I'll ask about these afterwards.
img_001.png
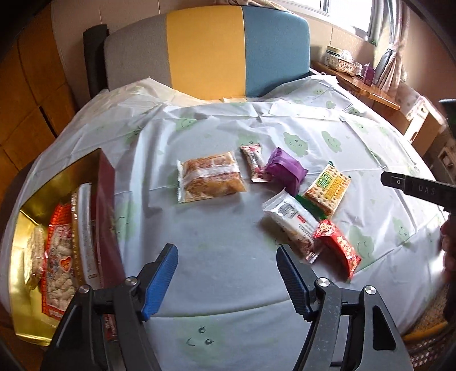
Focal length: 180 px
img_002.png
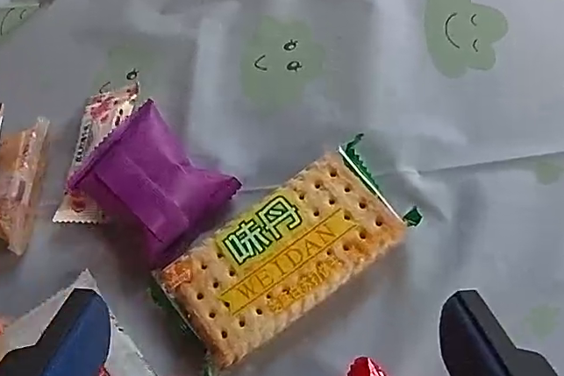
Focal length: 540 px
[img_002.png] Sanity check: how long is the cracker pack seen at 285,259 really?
90 mm
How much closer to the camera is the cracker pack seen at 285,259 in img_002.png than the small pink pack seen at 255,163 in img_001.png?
46 mm
